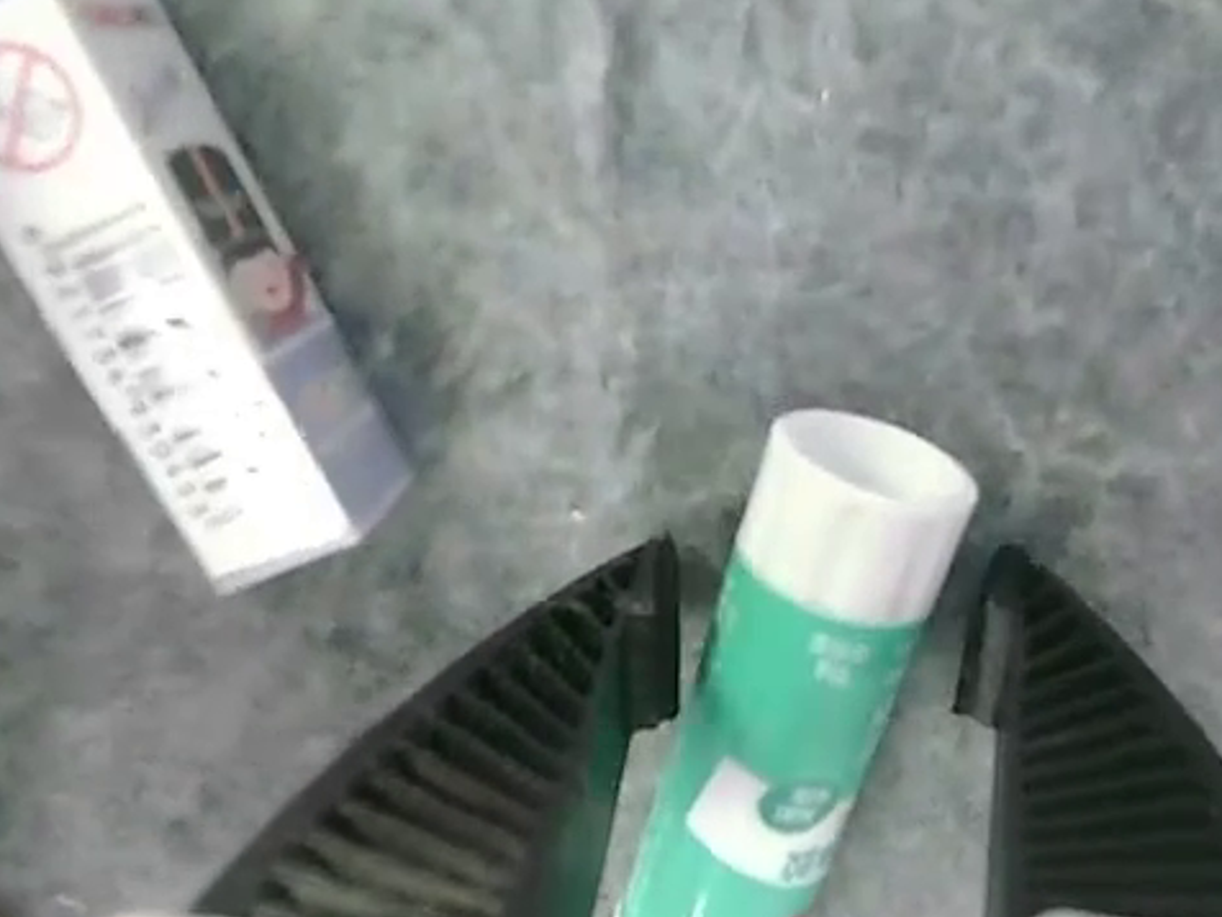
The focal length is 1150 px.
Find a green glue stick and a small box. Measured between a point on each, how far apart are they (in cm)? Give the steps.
Green glue stick: at (802, 766), depth ~ 11.6 cm
Small box: at (150, 229), depth ~ 10.2 cm
Difference in the image plane ~ 7.7 cm
Depth difference = 11.6 - 10.2 = 1.4 cm
Straight-line distance = sqrt(difference in the image plane**2 + depth difference**2) = sqrt(7.7**2 + 1.4**2) = 7.8 cm
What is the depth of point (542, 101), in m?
0.112
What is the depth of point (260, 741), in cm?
13.2
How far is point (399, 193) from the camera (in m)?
0.115
